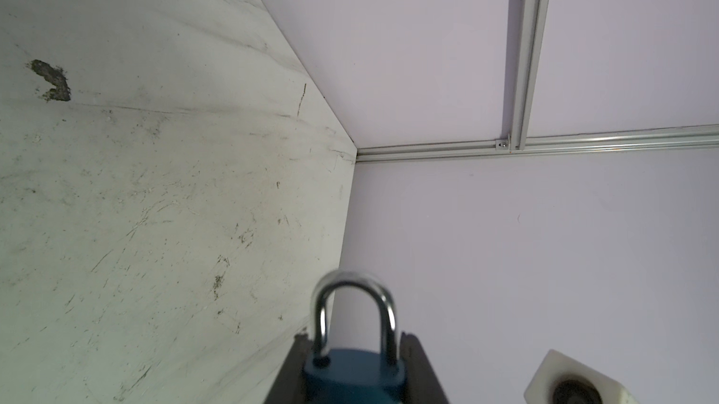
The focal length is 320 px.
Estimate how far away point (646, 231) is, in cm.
60.8
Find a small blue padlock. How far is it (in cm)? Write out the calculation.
Position in the image: (354, 380)
Endpoints: (304, 366), (404, 366)
Span in the image = 404 - 304 = 100 px
Real span ≈ 2.5 cm
Distance from the camera = focal length * real span / span in the image = 320 * 2.5 / 100 = 8.0 cm
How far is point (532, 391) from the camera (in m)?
0.15
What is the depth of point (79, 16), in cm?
26.8
